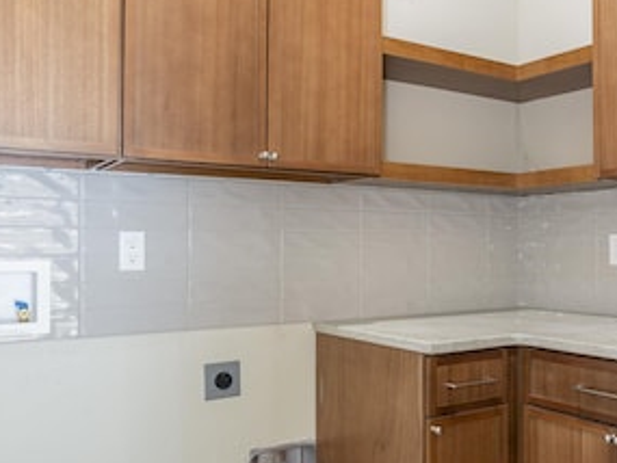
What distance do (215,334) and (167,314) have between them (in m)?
0.16

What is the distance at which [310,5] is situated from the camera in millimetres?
2104

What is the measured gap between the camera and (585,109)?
2.48 m

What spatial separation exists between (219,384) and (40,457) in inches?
20.4

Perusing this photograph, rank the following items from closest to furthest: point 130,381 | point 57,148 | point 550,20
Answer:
point 57,148 < point 130,381 < point 550,20

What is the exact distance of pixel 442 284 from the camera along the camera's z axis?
264 centimetres

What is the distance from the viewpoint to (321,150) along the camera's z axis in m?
2.11

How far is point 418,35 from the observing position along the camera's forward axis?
245 centimetres

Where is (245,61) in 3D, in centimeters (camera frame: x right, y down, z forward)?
(-16, -47, 202)

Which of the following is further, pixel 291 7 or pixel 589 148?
pixel 589 148

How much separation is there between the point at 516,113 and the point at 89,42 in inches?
66.0

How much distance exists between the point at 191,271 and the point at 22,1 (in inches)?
33.6

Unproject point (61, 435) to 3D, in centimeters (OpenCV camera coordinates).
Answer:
(-67, 57, 205)

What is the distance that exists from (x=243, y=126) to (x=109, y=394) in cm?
86

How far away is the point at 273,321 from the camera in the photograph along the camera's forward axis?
2.33 metres

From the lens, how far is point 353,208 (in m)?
2.47

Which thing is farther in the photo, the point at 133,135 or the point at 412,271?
the point at 412,271

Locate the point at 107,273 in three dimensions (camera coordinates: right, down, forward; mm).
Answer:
(-563, 126, 2122)

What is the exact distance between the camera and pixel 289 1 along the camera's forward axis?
2.07 m

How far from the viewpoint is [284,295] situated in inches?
92.5

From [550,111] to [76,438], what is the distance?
2000 mm

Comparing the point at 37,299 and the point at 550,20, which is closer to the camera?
the point at 37,299

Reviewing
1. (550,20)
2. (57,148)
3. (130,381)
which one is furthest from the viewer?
(550,20)
